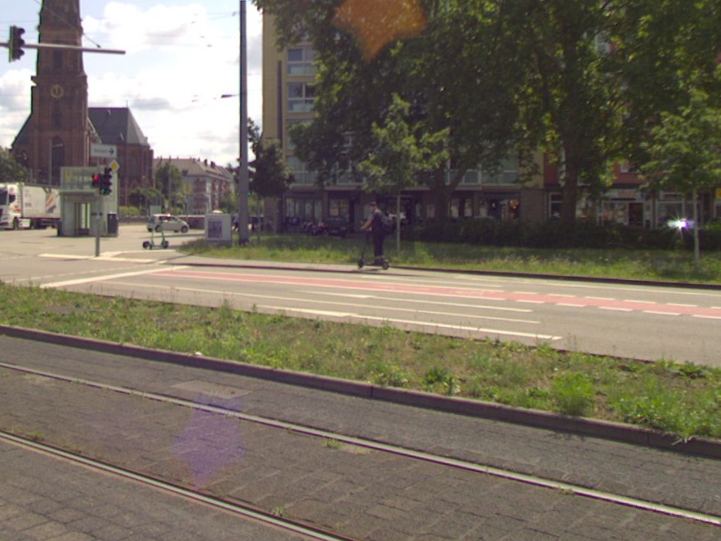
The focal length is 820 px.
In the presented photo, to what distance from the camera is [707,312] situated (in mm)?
15429

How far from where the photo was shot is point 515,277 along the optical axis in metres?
23.2

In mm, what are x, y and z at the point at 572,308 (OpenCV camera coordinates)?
(3540, 594, 15270)

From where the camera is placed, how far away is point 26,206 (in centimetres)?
6581

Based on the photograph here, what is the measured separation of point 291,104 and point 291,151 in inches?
134

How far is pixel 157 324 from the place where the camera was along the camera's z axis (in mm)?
10144

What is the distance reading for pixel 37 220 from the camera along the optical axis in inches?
2688

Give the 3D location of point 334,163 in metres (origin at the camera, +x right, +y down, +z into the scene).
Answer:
(-1.65, -6.51, 51.74)

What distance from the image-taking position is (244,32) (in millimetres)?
33617

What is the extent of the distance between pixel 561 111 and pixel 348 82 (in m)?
12.0

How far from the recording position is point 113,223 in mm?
49372

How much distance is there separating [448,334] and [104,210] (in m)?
41.8

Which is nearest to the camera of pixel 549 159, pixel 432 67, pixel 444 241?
pixel 432 67

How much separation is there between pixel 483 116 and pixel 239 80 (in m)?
11.6

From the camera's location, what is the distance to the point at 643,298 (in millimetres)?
18229

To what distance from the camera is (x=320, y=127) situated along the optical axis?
174 feet

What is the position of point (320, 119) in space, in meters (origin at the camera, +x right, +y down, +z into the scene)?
(-2.69, -9.59, 53.88)

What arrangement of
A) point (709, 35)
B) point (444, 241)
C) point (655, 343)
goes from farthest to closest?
point (444, 241) > point (709, 35) > point (655, 343)

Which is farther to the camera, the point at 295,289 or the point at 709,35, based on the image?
the point at 709,35

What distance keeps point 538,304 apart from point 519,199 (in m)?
47.2

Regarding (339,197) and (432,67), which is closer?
(432,67)

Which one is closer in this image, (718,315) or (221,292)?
(718,315)

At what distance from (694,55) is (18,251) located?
32228 millimetres
